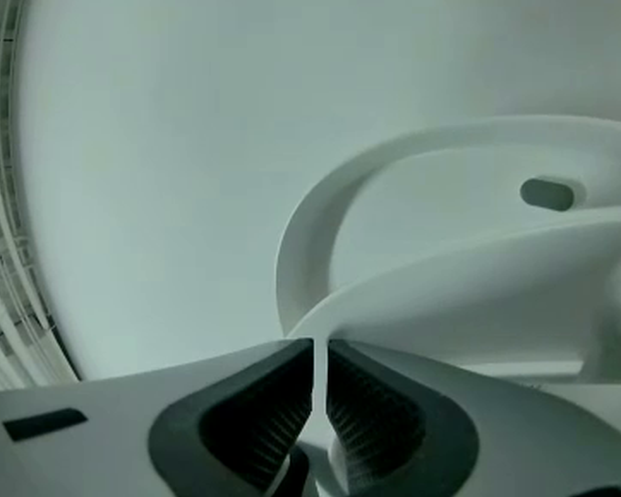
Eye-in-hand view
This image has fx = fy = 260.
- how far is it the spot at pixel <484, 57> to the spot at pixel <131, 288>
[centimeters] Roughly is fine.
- 58cm.
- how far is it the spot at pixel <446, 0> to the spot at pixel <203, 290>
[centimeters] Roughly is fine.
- 40cm.
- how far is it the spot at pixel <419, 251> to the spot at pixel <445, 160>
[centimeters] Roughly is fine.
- 7cm.
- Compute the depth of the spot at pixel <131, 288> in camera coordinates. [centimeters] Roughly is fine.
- 43cm.
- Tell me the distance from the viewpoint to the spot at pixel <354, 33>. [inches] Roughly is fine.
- 6in.
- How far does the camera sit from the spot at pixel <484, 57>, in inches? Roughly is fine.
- 5in.
